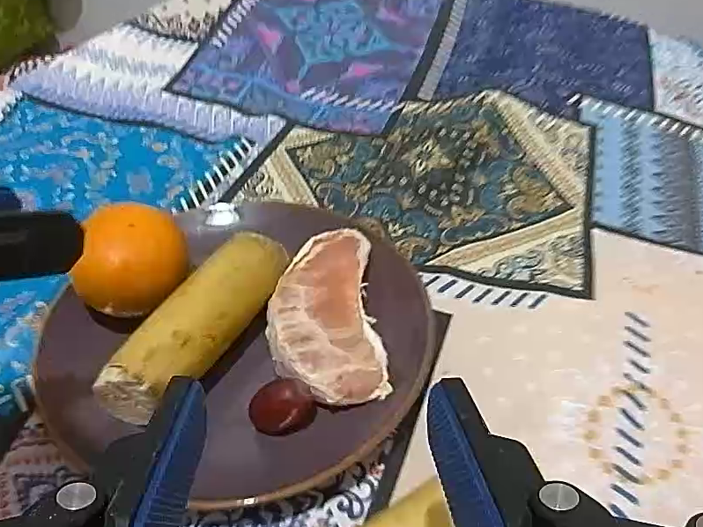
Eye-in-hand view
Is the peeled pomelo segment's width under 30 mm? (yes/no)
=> No.
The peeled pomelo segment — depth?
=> 233 mm from the camera.
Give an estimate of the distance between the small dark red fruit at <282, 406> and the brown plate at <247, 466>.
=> Approximately 28 mm.
